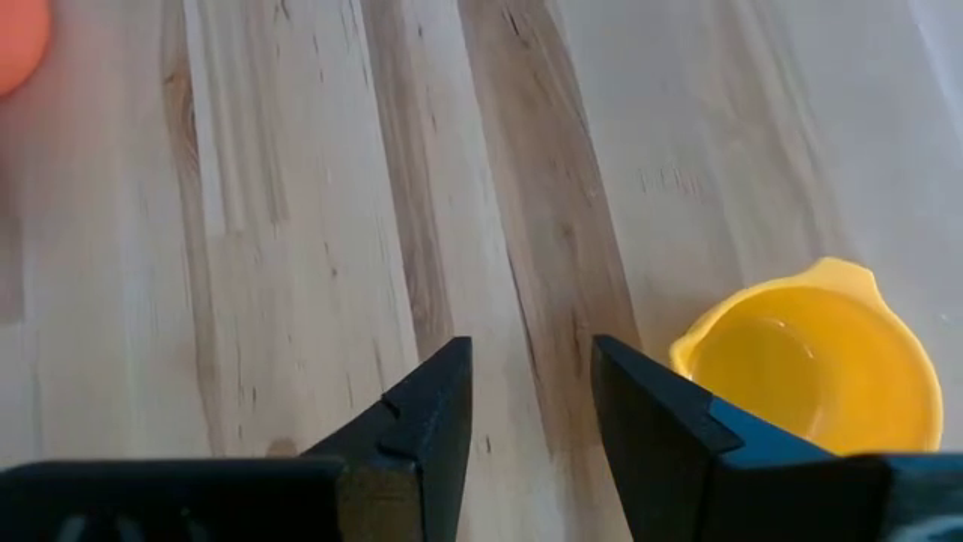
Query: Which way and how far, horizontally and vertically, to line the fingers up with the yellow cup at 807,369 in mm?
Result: I'd say 107 mm to the right and 42 mm down.
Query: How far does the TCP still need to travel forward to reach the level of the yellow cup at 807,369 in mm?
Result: About 61 mm along the axis.
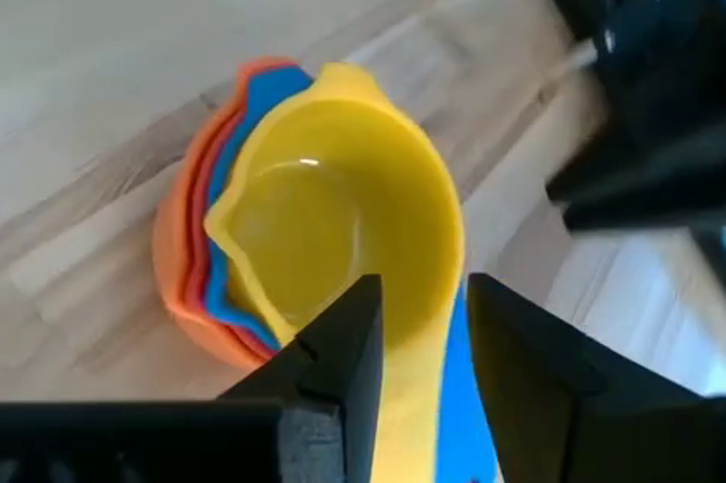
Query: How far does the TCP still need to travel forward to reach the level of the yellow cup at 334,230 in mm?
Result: About 55 mm along the axis.
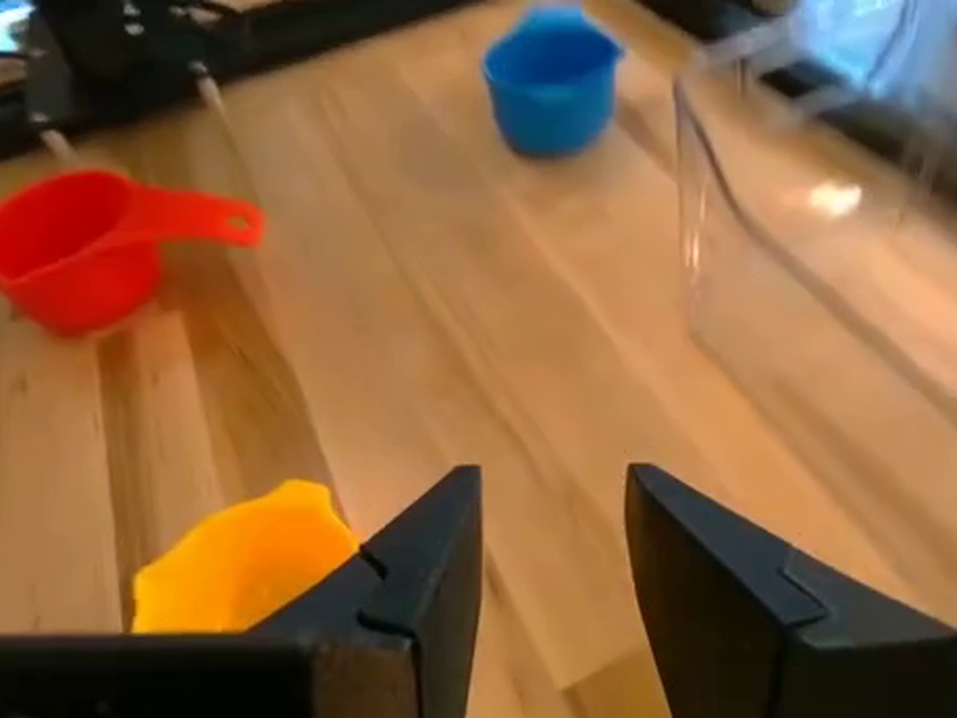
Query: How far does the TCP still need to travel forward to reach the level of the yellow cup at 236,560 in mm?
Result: About 89 mm along the axis.
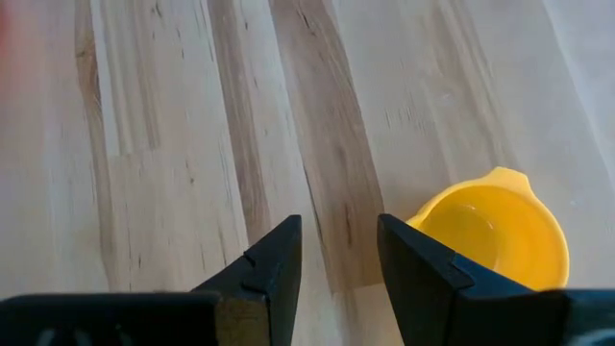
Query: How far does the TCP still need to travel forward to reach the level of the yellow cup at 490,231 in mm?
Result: About 66 mm along the axis.
